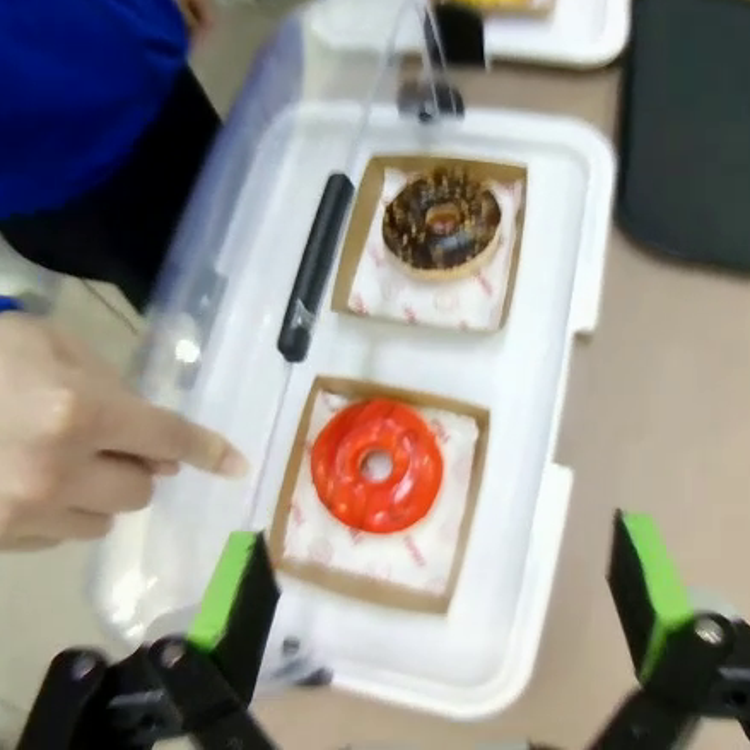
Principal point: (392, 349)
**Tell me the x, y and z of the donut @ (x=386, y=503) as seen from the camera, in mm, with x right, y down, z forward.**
-4, 101, 401

